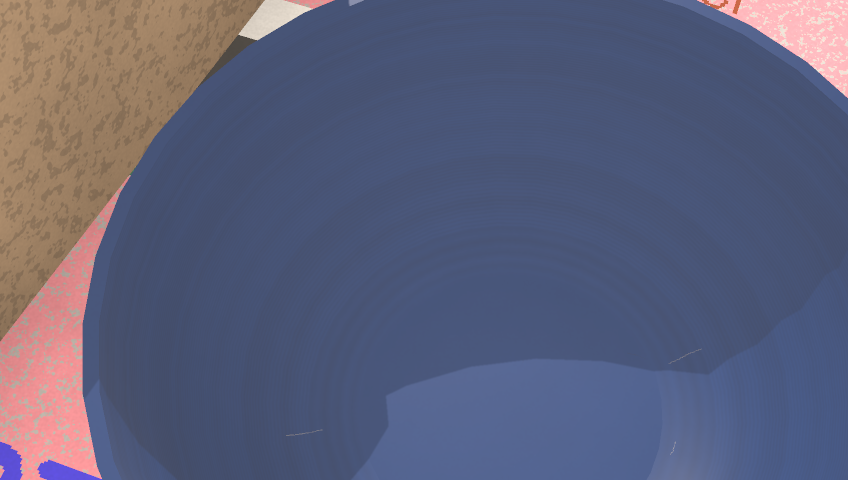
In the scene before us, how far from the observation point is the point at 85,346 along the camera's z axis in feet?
0.789

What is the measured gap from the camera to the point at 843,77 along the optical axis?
13.14 inches

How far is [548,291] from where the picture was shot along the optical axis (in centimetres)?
30.1

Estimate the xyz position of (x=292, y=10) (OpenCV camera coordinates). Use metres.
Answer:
(-0.035, -0.061, 0.347)

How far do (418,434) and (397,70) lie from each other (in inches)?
3.18

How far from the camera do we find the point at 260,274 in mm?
287

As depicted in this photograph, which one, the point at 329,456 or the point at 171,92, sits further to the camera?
the point at 171,92

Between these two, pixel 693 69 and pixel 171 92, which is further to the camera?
pixel 171 92

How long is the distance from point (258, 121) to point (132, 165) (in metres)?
0.056

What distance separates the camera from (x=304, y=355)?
0.951ft

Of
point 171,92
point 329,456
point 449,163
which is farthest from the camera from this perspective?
point 171,92

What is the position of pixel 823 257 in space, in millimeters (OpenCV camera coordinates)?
(84, 4, 274)

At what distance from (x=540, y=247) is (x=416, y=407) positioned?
49 mm

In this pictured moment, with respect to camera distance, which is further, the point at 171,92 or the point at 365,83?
the point at 171,92

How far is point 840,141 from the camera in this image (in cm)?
26.6

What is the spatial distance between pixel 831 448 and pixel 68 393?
0.165 m

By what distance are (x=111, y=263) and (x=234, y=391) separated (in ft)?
0.139

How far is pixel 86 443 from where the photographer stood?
28.9 centimetres

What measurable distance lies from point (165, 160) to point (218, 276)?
3.0cm

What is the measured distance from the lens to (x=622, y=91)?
0.294 m

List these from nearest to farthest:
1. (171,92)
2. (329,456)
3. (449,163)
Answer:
(329,456)
(449,163)
(171,92)

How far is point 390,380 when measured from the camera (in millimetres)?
291

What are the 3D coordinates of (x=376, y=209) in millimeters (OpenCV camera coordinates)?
(-11, -7, 302)
